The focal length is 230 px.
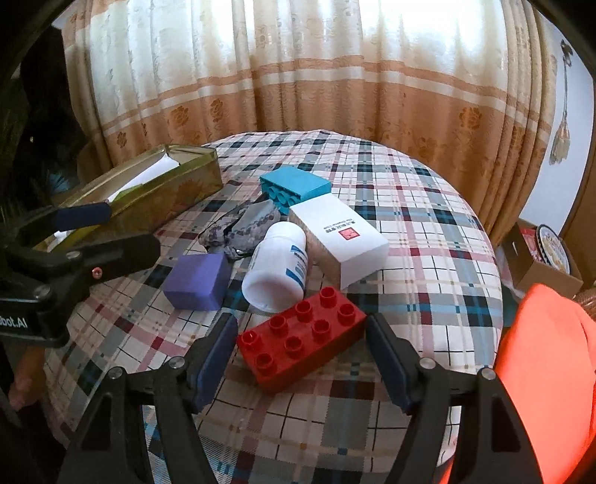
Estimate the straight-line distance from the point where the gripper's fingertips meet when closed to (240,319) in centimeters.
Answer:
3.9

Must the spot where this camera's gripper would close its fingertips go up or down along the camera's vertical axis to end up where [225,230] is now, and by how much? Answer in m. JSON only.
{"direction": "up", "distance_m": 0.055}

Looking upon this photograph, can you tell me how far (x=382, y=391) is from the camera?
0.09 metres

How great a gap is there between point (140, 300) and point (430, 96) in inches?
29.09

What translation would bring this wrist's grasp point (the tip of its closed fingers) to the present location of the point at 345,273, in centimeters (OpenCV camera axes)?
(2.6, -2.6, 0.8)

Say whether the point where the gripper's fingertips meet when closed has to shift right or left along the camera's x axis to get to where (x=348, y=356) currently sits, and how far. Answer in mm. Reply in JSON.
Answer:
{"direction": "right", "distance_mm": 24}

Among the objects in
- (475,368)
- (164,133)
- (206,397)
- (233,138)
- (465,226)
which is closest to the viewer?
(206,397)

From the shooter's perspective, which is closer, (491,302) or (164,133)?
(491,302)

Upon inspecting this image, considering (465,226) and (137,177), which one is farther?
(137,177)

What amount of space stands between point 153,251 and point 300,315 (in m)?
0.08

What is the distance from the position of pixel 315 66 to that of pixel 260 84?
168mm

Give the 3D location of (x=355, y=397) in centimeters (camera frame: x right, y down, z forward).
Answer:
(2.6, 6.6, 9.0)

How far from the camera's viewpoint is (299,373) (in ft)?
0.32

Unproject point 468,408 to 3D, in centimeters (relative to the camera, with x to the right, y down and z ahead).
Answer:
(6.0, 5.4, 5.1)

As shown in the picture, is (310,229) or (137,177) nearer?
(310,229)

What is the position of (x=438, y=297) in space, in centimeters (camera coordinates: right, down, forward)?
(8.9, 2.6, 12.7)

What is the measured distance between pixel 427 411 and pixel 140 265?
12.6cm

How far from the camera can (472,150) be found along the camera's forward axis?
0.49 metres

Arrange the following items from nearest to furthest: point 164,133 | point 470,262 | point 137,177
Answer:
point 470,262
point 137,177
point 164,133

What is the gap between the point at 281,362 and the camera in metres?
0.09

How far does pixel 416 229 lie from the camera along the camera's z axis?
0.18m

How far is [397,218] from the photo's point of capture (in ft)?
0.64

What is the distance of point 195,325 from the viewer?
5.25 inches

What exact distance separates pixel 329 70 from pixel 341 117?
13.5 centimetres

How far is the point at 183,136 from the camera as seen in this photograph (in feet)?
2.22

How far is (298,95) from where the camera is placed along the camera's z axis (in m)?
0.50

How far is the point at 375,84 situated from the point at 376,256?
0.56 m
